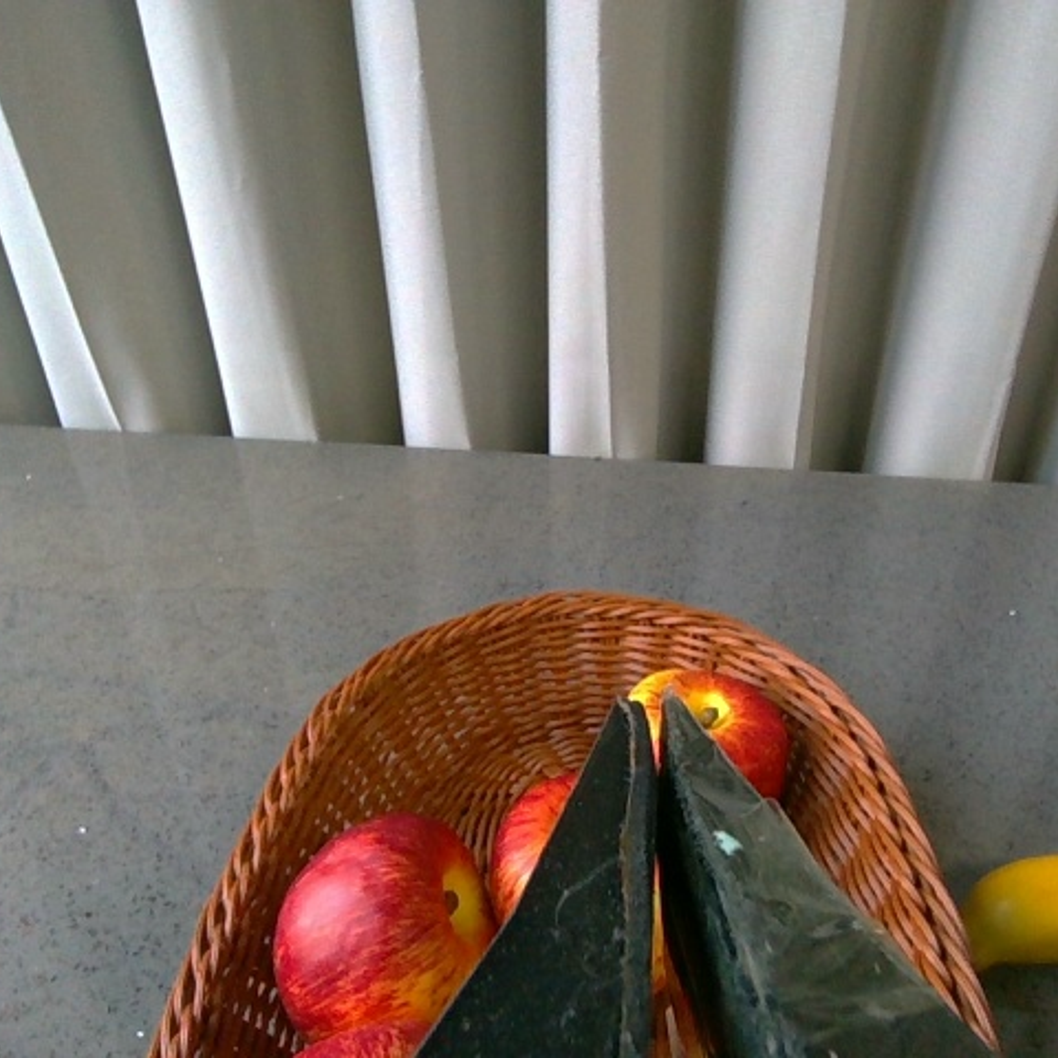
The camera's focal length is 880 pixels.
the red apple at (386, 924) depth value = 25.3 cm
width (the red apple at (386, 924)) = 6.8 cm
